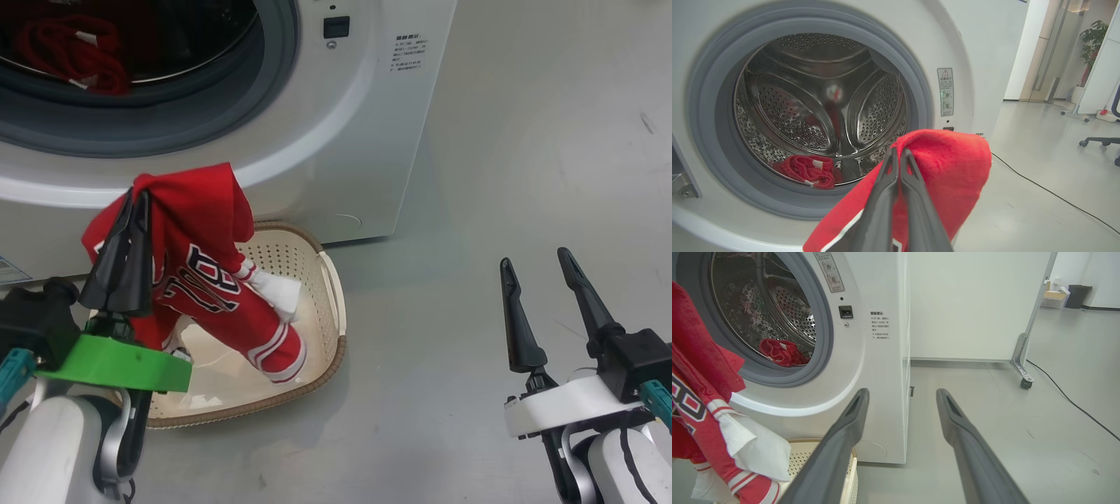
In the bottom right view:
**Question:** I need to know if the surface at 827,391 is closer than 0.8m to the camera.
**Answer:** Yes.

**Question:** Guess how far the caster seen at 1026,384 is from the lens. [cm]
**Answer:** 77.5

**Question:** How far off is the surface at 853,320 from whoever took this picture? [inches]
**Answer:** 11.0

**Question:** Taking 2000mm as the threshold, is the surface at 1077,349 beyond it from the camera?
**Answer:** No.

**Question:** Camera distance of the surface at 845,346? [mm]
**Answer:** 306

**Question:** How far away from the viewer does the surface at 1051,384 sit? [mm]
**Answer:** 805

